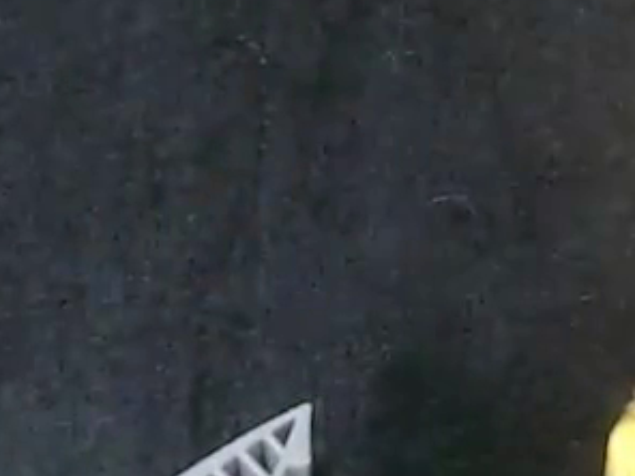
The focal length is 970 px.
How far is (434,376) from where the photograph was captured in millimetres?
138

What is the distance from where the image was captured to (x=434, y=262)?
5.51 inches

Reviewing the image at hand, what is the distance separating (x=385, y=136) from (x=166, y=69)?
34 millimetres

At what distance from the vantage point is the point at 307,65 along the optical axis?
14.6 centimetres

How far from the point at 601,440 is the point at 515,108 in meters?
0.049

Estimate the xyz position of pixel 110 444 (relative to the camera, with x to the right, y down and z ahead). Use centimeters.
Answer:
(-3.0, 3.0, 14.1)

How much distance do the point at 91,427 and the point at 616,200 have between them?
0.082 metres

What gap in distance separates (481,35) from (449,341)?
4.6 centimetres

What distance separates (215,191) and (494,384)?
0.049 metres

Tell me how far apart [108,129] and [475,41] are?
0.056m

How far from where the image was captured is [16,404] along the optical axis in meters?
0.143

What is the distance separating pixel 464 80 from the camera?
0.144m

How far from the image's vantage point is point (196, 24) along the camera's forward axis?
149 mm

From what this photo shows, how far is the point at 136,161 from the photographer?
0.147 metres

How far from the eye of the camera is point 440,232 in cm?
14.1

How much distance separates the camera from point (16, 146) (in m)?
0.149

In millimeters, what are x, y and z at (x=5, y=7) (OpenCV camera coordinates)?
(-47, -35, 152)

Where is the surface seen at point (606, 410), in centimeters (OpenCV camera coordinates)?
(4.0, 2.4, 13.4)
